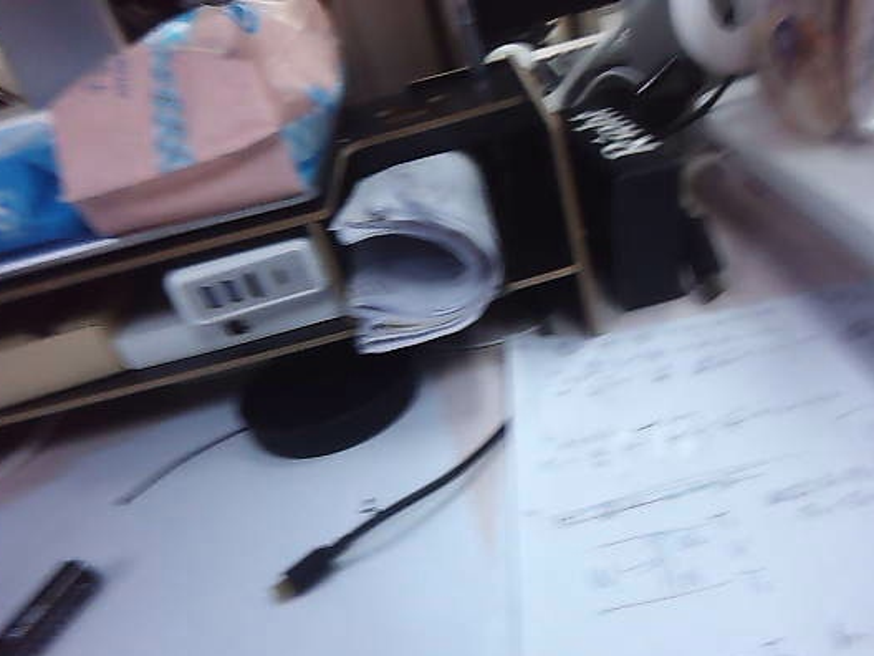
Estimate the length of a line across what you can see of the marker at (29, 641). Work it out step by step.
True span ≈ 2.0 cm
Opposite edges: (7, 621), (42, 653)
Span in pixels = √((42 − 7)² + (653 − 621)²) = 47 px
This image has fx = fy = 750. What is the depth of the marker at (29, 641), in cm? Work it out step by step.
Distance = focal length × true span / span in pixels = 750 × 2.0 / 47 = 31.9 cm
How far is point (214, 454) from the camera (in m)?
0.412
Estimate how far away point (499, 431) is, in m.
0.367
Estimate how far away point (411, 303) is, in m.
0.371
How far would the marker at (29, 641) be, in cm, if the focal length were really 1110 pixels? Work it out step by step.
Distance = focal length × true span / span in pixels = 1110 × 2.0 / 47 = 47.2 cm
